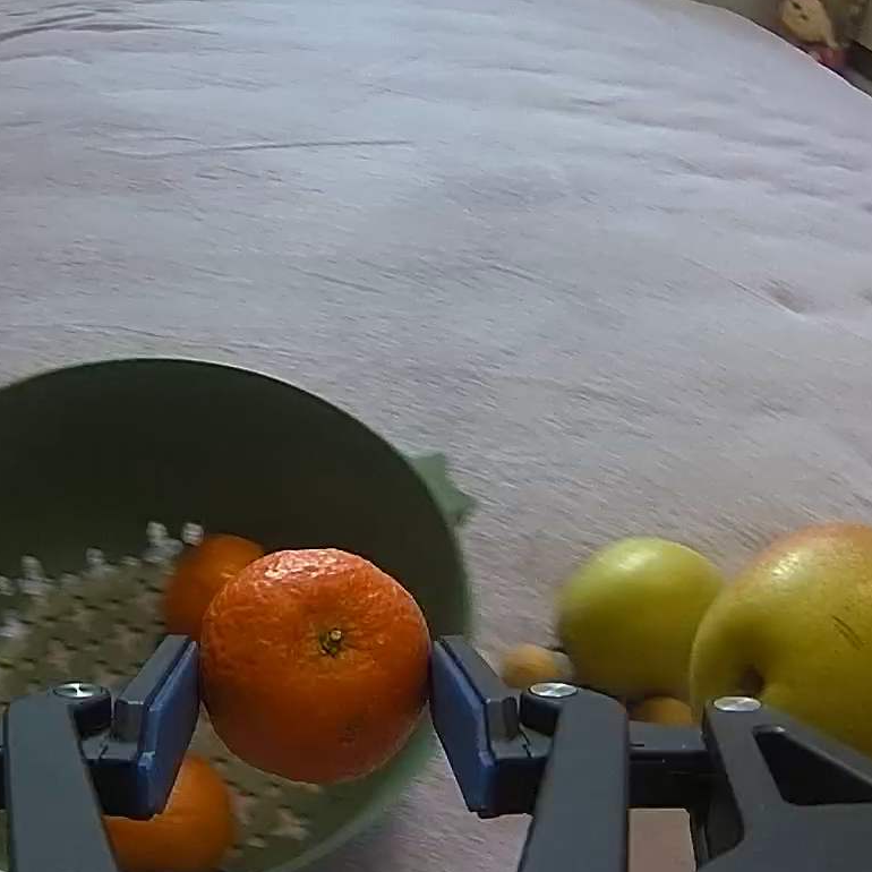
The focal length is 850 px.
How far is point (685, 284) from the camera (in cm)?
54.6
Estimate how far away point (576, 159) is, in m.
0.69
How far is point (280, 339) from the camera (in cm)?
46.0
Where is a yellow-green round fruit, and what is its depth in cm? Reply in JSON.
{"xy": [843, 626], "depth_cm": 12.6}
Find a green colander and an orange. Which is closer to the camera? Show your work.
Green colander: at (57, 468), depth ≈ 31.5 cm
Orange: at (315, 651), depth ≈ 14.5 cm
Depths: 14.5 < 31.5
Closer: orange
